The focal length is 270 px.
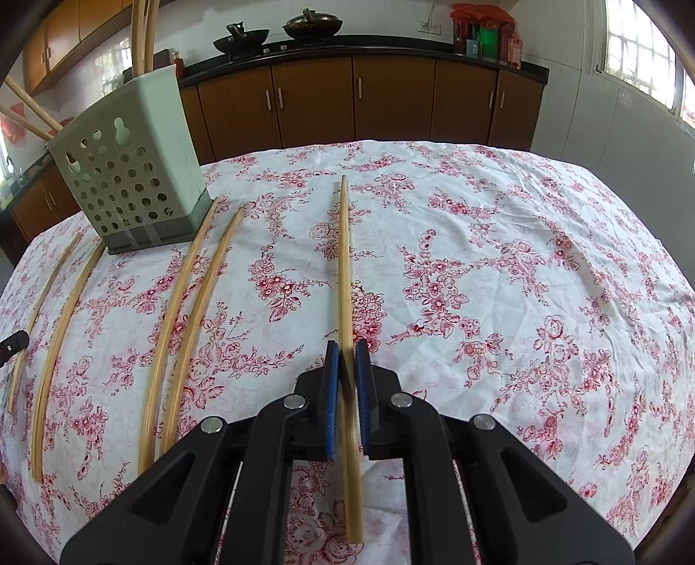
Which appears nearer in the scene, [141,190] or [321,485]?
[321,485]

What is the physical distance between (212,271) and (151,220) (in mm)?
86

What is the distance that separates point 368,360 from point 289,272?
91 mm

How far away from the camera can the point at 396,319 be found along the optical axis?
14.4 cm

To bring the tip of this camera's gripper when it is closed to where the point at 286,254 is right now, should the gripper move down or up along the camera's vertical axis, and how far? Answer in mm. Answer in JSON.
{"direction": "up", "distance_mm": 55}

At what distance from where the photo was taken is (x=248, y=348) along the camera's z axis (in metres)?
0.14

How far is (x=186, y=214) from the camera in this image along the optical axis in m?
0.18

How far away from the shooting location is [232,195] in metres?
0.24

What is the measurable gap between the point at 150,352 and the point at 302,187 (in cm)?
19.2

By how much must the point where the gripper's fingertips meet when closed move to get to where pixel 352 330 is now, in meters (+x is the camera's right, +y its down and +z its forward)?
(0.001, -0.011, 0.011)

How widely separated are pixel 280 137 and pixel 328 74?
407 mm

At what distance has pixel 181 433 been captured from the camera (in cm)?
10.1

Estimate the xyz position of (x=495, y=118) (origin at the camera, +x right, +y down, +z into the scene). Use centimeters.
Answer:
(85.2, -93.9, 115.9)

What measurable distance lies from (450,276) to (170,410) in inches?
7.19

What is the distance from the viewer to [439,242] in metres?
0.19

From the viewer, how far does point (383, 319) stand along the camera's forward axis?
0.476ft

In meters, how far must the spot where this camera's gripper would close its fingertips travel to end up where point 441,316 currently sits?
0.06

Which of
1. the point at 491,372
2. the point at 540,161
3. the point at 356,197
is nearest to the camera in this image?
the point at 491,372

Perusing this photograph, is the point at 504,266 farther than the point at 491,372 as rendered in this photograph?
Yes

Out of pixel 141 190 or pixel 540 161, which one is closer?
pixel 141 190

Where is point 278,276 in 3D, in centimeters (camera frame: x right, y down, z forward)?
(-4.4, -0.4, 16.9)

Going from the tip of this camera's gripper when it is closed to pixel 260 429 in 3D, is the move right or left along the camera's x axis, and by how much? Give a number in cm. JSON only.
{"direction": "left", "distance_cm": 2.5}

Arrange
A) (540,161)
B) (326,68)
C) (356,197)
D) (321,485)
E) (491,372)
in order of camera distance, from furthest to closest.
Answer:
(326,68) > (540,161) > (356,197) > (491,372) > (321,485)

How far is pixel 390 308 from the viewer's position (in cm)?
14.9

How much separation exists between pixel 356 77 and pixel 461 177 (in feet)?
3.73

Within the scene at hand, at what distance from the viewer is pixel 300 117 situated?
3.702ft

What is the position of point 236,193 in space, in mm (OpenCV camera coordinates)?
(-111, -90, 244)
